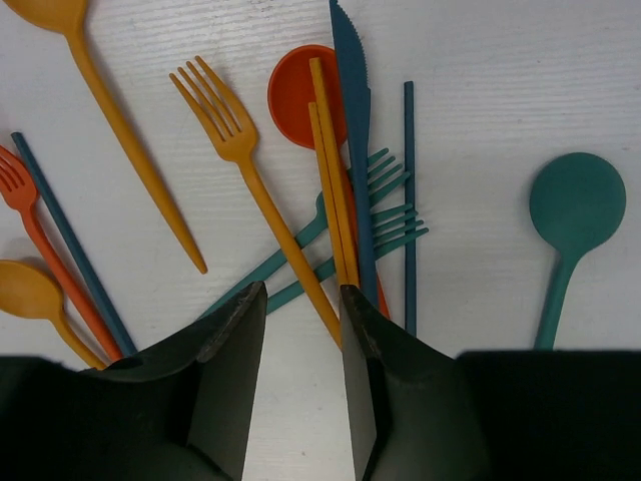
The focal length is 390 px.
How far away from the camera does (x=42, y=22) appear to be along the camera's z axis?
0.18 m

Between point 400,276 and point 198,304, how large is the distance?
11.4 centimetres

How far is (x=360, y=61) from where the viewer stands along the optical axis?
16.3 cm

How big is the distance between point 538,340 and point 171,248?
20.3cm

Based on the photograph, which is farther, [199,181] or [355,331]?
[199,181]

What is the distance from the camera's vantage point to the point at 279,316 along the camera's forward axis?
0.22 metres

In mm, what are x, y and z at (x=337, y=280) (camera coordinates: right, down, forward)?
(11, 17, 205)

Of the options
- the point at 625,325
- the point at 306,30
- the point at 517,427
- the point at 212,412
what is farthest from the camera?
the point at 625,325

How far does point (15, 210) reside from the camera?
0.22m

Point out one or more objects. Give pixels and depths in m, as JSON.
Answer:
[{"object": "orange fork", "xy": [240, 160], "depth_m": 0.187}, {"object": "red-orange spoon", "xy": [295, 95], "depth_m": 0.168}, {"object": "teal spoon", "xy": [576, 210], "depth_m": 0.176}, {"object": "teal knife", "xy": [351, 130], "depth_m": 0.171}, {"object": "orange spoon", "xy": [110, 110], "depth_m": 0.186}, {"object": "red-orange fork", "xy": [30, 220], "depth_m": 0.212}]

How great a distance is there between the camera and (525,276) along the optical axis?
0.20 metres

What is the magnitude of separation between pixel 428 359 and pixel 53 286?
22.7 cm

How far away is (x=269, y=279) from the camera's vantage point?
0.21 metres

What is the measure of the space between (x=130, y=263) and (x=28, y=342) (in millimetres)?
99

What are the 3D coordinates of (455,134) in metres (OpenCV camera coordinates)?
(0.064, -0.051, 0.179)

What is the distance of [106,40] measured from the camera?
0.597ft

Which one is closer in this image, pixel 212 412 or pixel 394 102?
pixel 212 412

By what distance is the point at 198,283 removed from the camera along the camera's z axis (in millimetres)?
219
